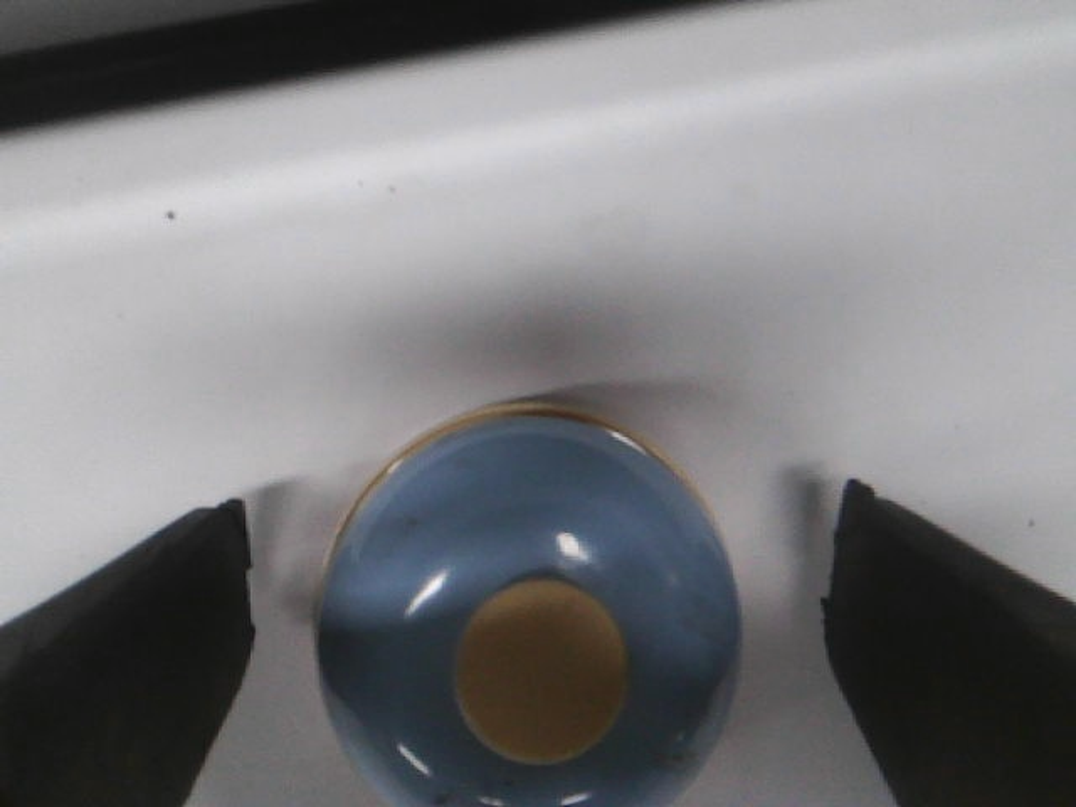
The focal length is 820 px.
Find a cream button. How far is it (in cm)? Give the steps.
Location: (542, 669)
Opposite edges: (456, 671), (627, 671)
Size in pixels = 627 - 456 = 171 px
Real size ≈ 2.0 cm
Distance from the camera = focal length * real size / size in pixels = 820 * 2.0 / 171 = 9.6 cm
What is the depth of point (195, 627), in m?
0.09
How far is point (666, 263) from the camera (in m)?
0.15
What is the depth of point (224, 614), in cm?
9.8
